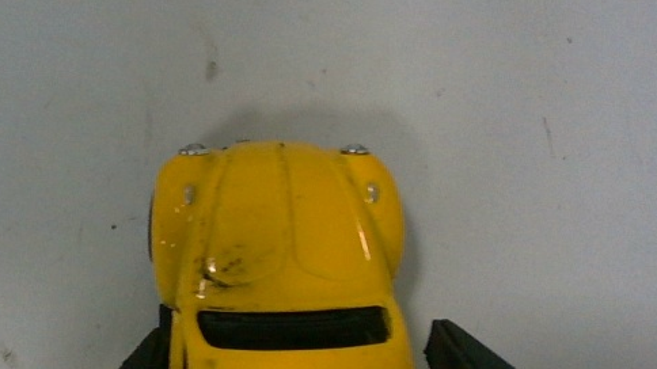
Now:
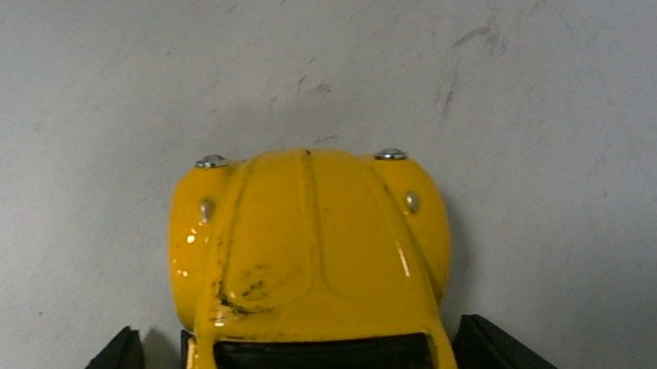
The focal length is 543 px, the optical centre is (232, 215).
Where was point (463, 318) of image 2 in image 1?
on the gripper
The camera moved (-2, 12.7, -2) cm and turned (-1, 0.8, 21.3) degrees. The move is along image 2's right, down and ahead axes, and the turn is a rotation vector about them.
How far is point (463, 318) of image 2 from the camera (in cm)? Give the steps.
In image 1: it moves with the camera, so can't triangulate
Estimated depth ≈ 9.3 cm
